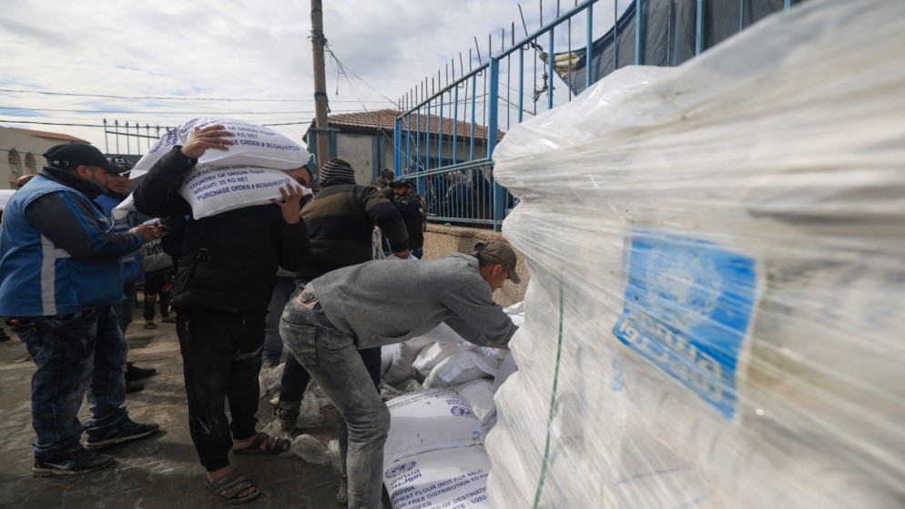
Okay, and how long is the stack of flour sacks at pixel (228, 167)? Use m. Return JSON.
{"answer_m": 0.787}
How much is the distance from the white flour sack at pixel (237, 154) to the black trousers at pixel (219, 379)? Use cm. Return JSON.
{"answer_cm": 103.5}
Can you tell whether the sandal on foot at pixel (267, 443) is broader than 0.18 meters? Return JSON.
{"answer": false}
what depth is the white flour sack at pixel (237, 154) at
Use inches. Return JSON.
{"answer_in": 93.7}
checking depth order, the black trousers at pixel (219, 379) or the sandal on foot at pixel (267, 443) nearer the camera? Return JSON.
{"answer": "black trousers"}
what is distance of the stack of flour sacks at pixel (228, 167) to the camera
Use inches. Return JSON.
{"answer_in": 94.9}
